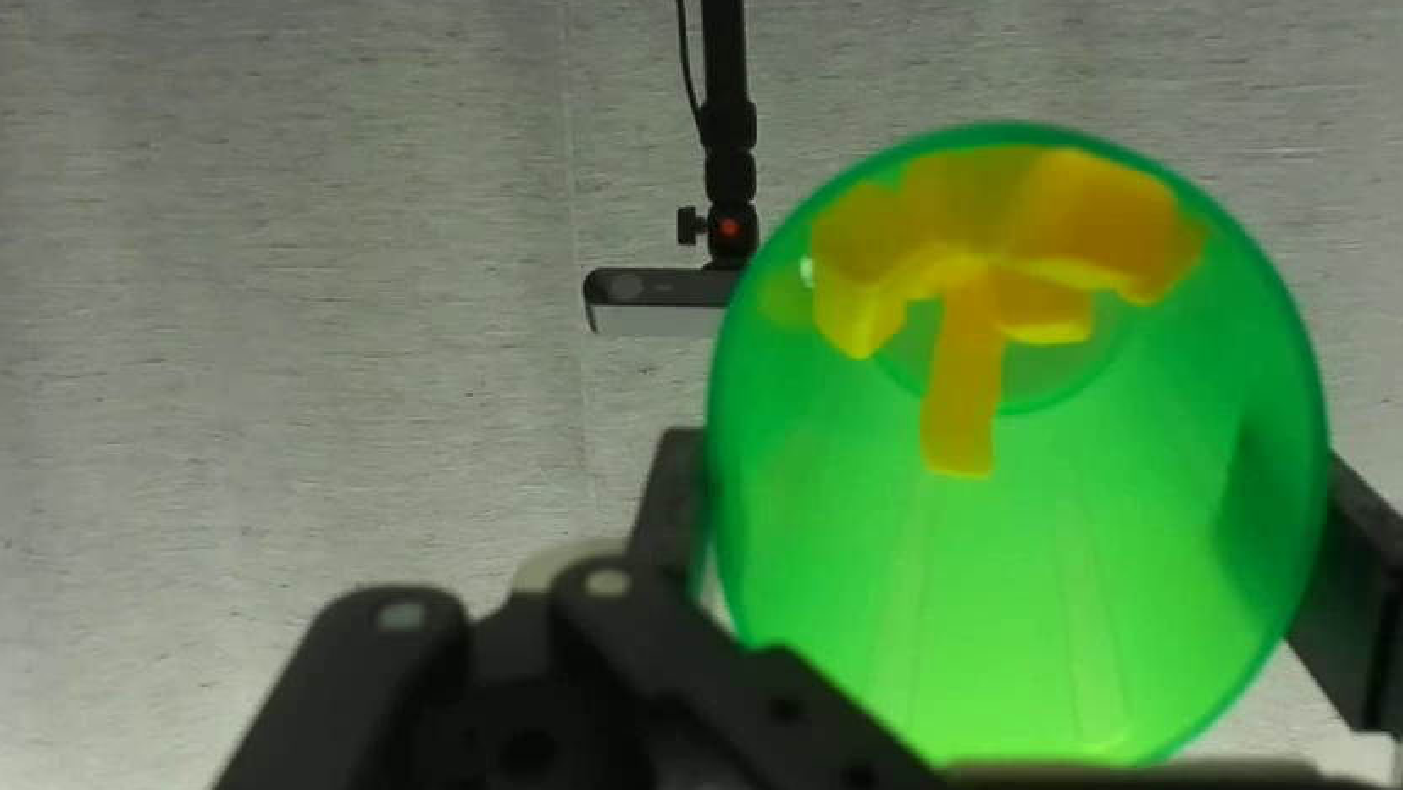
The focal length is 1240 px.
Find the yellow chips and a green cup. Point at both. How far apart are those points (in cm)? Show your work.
Yellow chips: pixel (1002, 234), depth ≈ 16.1 cm
Green cup: pixel (1034, 592), depth ≈ 16.8 cm
Offset across the image ≈ 4.8 cm
Depth offset = 16.8 − 16.1 = 0.7 cm
Total distance = √(offset across the image² + depth offset²) = √(4.8² + 0.7²) = 4.9 cm
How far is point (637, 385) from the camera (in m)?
1.02
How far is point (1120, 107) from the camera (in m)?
1.02
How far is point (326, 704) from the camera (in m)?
0.10
